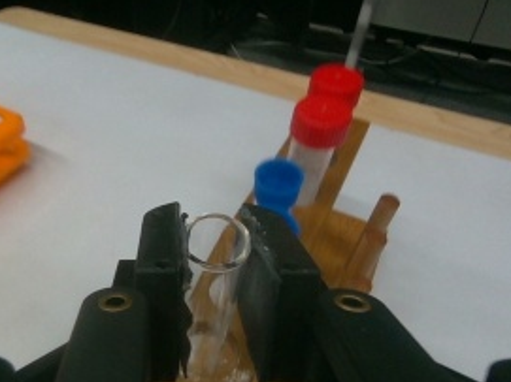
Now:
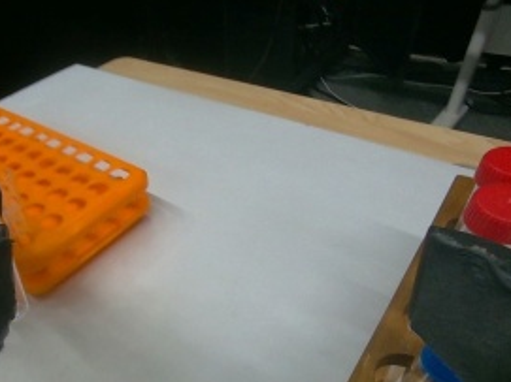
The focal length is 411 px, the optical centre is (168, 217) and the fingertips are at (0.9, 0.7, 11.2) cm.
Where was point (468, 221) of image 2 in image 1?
[294, 131]
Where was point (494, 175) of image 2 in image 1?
[317, 90]
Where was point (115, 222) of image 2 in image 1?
out of view
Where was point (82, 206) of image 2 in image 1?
out of view
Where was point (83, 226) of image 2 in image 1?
out of view
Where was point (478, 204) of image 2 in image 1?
[301, 114]
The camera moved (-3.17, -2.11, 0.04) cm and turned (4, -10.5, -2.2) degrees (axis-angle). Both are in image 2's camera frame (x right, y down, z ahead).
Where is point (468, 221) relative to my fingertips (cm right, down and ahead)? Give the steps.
Match in image 1: (294, 131)
Lens distortion: small
Corrected for the turn = (294, 131) rotated by (-4, 10.5, 2.2) degrees = (383, 162)
Disparity in x = 383 - 468 = -85 px
Pixels from centre = 383 - 168 = 215 px
Depth = (focal length × move right - pixels from centre × move ahead) / disparity = (411 × (-3.17) - 215 × 0.04) / (-85) = (-1302.87 - 8.6) / (-85) = -1311.47 / (-85) = 15.4 cm
Right of the camera = (x - centre x) × depth / focal length = (468 - 168) × 15.4 / 411 = 11.2 cm
Down from the camera = (y - centre y) × depth / focal length = (221 - 217) × 15.4 / 411 = 0.1 cm
From the fingertips = (right, down, depth) - fingertips = (11.2, 0.1, 15.4) - (0.9, 0.7, 11.2) = (10.3, -0.6, 4.2) cm
Between the fingers? no
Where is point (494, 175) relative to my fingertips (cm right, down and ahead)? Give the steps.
Match in image 1: (317, 90)
Lens distortion: small
Corrected for the turn = (317, 90) rotated by (-4, 10.5, 2.2) degrees = (410, 119)
Disparity in x = 410 - 494 = -84 px
Pixels from centre = 410 - 168 = 242 px
Depth = (focal length × move right - pixels from centre × move ahead) / disparity = (411 × (-3.17) - 242 × 0.04) / (-84) = (-1302.87 - 9.68) / (-84) = -1312.55 / (-84) = 15.6 cm
Right of the camera = (x - centre x) × depth / focal length = (494 - 168) × 15.6 / 411 = 12.4 cm
Down from the camera = (y - centre y) × depth / focal length = (175 - 217) × 15.6 / 411 = -1.6 cm
From the fingertips = (right, down, depth) - fingertips = (12.4, -1.6, 15.6) - (0.9, 0.7, 11.2) = (11.5, -2.3, 4.4) cm
Between the fingers? no
